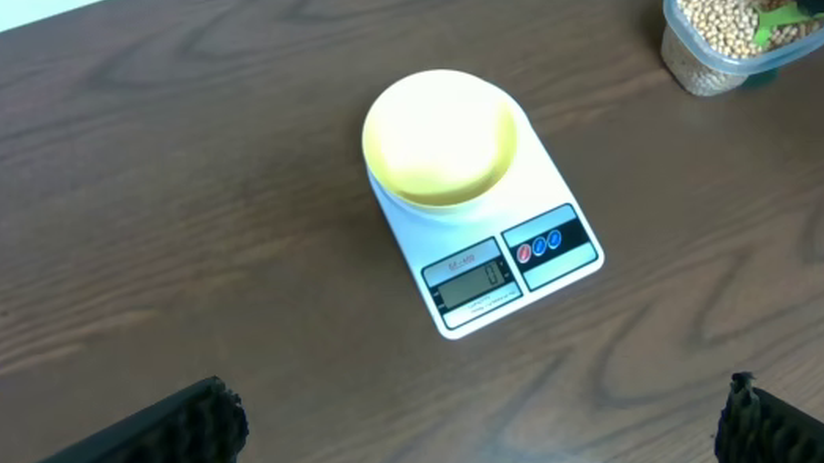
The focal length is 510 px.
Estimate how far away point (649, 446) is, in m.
0.393
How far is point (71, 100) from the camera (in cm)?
47.9
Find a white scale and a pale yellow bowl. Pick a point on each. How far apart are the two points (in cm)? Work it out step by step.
White scale: pixel (501, 252), depth ≈ 42.4 cm
Pale yellow bowl: pixel (441, 123), depth ≈ 43.5 cm
Offset in the image plane ≈ 12.0 cm
Depth offset = 43.5 − 42.4 = 1.1 cm
Straight-line distance = √(offset in the image plane² + depth offset²) = √(12.0² + 1.1²) = 12.1 cm
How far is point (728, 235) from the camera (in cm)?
46.0
